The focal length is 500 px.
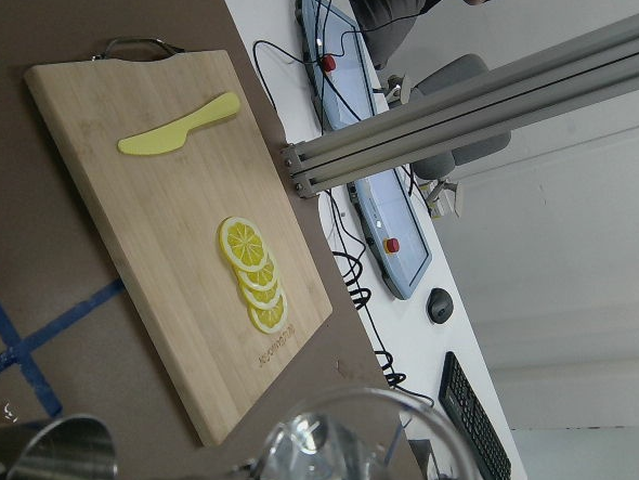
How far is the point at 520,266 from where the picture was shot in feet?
8.458

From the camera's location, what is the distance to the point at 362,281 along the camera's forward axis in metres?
0.940

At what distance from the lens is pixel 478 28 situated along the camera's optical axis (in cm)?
222.9

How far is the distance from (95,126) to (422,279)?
93.5 centimetres

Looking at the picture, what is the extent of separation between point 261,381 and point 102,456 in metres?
0.316

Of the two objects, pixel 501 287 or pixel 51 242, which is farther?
pixel 501 287

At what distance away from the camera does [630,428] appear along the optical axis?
1.973 metres

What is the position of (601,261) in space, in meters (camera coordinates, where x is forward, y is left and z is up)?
(2.402, -1.347, -0.103)

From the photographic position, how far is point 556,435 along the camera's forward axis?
2.100 metres

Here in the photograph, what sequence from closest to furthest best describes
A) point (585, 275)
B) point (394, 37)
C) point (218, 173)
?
point (218, 173) → point (394, 37) → point (585, 275)

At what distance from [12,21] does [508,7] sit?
2227 mm

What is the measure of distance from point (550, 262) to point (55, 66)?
2.541 m

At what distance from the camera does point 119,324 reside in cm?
38.7

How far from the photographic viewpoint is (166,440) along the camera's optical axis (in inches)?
15.76

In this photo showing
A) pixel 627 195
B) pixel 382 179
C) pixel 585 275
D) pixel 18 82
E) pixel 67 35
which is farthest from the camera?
pixel 585 275

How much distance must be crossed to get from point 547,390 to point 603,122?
121.1cm

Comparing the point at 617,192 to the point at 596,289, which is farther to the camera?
the point at 596,289

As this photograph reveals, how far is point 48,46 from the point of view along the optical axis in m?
0.386

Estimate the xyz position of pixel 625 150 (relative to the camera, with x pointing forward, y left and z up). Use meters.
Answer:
(2.163, -1.321, 0.389)

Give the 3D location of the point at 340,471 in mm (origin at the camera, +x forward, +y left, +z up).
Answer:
(195, -8, -90)

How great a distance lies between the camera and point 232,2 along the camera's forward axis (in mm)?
793

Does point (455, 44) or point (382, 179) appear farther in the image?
point (455, 44)

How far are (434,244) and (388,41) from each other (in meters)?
0.539
